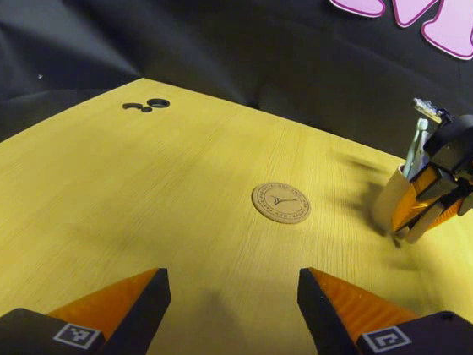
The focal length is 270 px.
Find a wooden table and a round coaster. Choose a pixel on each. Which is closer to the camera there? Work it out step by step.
Wooden table: pixel (79, 208), depth: about 28.4 cm
Round coaster: pixel (281, 203), depth: about 38.4 cm
Compare the depths: 28.4 < 38.4
Closer: wooden table
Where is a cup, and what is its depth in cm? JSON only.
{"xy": [389, 208], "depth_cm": 35.4}
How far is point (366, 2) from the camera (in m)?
0.42
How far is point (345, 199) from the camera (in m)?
0.42
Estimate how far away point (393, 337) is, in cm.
6.3
